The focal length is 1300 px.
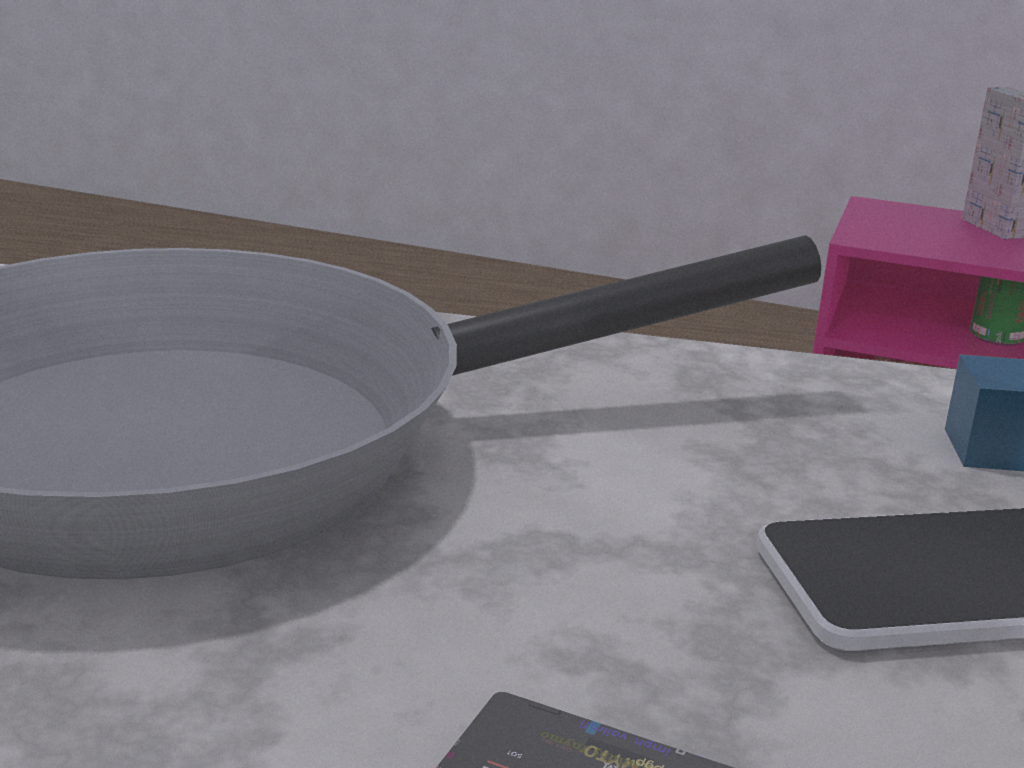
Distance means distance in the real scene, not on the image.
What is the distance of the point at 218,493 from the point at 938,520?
261 mm

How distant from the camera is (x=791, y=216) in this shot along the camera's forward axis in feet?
11.024

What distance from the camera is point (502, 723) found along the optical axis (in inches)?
14.86

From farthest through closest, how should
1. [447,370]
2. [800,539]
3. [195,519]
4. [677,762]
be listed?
[447,370] > [800,539] > [195,519] > [677,762]

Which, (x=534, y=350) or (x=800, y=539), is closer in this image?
(x=800, y=539)

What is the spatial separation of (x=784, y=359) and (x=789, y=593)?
22.0 cm

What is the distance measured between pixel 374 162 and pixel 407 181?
0.364 ft

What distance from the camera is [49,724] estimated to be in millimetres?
369

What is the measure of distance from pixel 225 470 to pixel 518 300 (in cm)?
290.2

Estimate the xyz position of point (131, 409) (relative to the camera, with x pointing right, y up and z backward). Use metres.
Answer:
(-0.160, -0.011, -0.547)

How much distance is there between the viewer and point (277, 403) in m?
0.559

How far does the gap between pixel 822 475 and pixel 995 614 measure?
11.6 cm

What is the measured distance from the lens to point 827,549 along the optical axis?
1.506ft

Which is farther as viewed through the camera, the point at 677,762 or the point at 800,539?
the point at 800,539

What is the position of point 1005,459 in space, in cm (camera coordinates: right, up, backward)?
(20.5, -3.1, -54.1)

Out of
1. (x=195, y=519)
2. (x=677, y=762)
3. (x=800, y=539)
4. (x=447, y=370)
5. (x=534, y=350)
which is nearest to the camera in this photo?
(x=677, y=762)

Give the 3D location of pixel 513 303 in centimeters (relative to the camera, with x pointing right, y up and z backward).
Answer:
(0.4, 20.8, -336.8)

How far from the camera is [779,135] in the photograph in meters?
3.294

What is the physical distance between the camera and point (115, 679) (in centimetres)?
38.9

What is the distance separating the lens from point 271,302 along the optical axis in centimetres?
60.7

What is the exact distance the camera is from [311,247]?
3.704 m

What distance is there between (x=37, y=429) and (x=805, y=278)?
1.081ft
